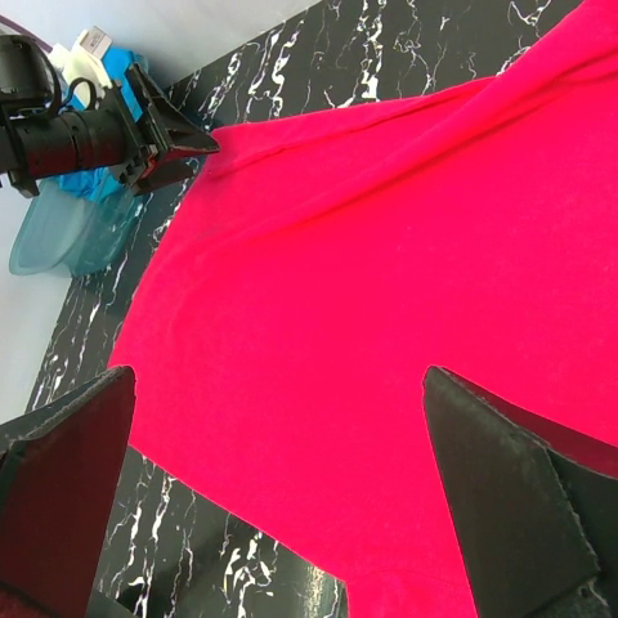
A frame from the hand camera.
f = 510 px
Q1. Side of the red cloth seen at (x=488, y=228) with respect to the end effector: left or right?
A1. right

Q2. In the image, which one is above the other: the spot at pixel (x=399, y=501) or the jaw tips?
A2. the jaw tips

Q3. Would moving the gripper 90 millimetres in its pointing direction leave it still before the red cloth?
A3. yes

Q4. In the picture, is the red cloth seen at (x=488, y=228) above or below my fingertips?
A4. above

